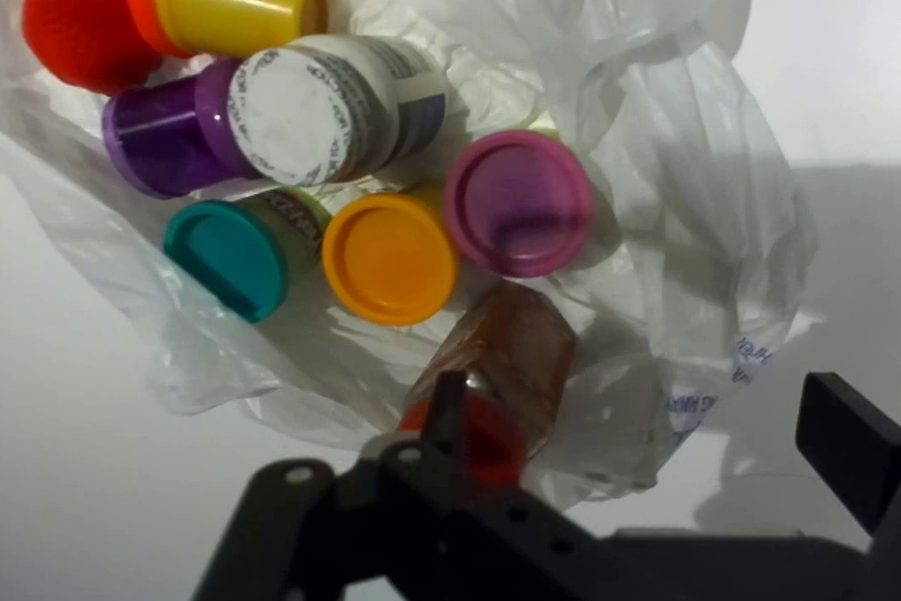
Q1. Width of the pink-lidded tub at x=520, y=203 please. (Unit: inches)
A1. approx. 2.0 inches

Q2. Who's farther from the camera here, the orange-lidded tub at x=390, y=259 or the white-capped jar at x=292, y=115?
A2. the orange-lidded tub

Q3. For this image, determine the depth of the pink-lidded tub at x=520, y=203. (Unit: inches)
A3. approx. 8.4 inches

